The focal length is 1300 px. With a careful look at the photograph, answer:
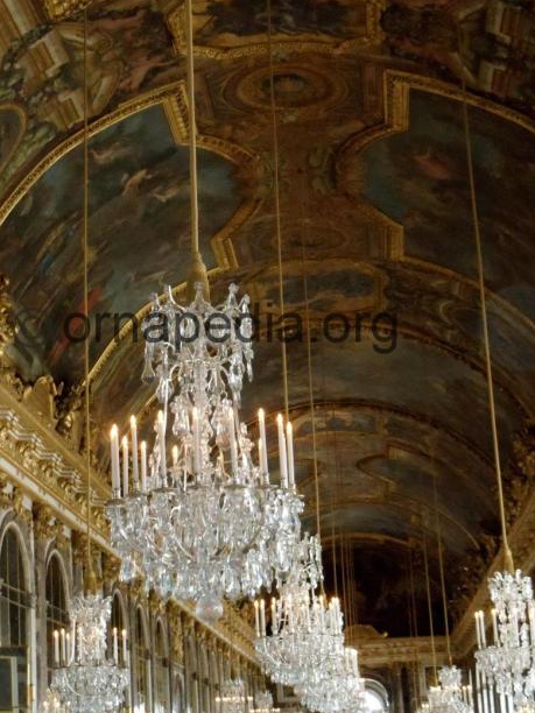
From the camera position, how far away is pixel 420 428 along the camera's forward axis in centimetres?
3201

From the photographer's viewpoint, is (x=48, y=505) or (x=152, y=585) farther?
(x=48, y=505)

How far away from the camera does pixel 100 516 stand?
914 inches

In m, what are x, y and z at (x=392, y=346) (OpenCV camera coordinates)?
(2.61, -0.21, 27.14)

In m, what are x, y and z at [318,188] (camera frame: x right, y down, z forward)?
(0.79, -2.61, 20.04)

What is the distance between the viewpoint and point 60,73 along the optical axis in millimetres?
15175

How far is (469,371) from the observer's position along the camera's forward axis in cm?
2630

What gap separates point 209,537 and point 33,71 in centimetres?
820

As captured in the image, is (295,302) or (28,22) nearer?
(28,22)

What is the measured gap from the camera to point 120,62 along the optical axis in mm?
15529

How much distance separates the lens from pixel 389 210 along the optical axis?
20.5 meters

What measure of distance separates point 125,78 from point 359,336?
39.1 ft

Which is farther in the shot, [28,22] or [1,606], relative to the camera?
[1,606]

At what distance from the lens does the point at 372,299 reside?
24.6 m

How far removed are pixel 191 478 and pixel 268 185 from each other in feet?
36.3

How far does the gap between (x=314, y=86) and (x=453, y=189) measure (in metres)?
2.95

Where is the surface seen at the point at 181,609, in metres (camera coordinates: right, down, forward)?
(-2.02, 5.93, 30.43)

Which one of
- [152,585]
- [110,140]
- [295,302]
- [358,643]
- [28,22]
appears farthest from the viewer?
[358,643]

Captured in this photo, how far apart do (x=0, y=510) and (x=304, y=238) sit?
7455mm

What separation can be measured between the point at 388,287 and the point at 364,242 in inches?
83.9

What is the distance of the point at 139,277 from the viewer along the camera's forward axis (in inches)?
820

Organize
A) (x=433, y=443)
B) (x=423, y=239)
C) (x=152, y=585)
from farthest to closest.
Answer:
1. (x=433, y=443)
2. (x=423, y=239)
3. (x=152, y=585)

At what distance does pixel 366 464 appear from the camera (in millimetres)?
37323
